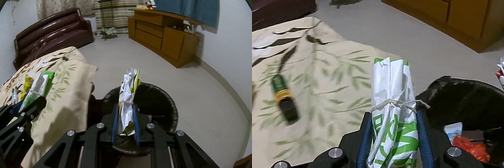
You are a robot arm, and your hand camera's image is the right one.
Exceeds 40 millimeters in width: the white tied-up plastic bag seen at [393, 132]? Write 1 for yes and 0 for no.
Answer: 0
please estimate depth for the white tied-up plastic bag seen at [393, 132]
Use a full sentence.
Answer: The depth of the white tied-up plastic bag seen at [393, 132] is 9.9 centimeters.
